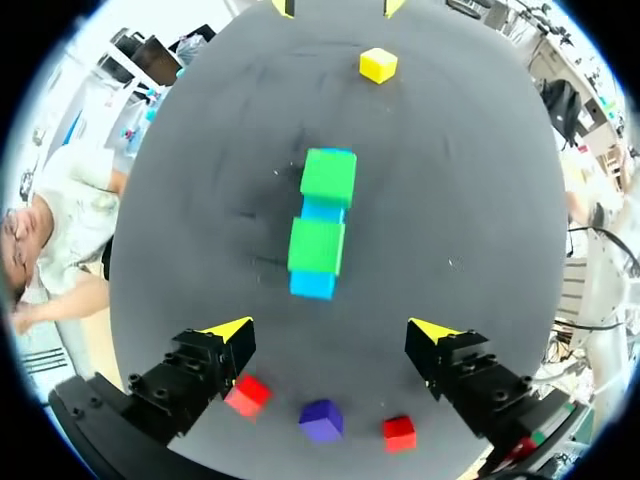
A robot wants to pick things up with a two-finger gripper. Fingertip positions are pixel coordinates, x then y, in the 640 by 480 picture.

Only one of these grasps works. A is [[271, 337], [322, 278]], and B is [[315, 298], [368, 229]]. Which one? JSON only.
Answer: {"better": "B", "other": "finger_hits_object"}

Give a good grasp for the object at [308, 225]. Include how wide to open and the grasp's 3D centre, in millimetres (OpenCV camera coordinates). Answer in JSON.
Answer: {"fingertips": [[286, 245], [358, 254]], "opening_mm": 52, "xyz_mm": [-5, 4, 147]}

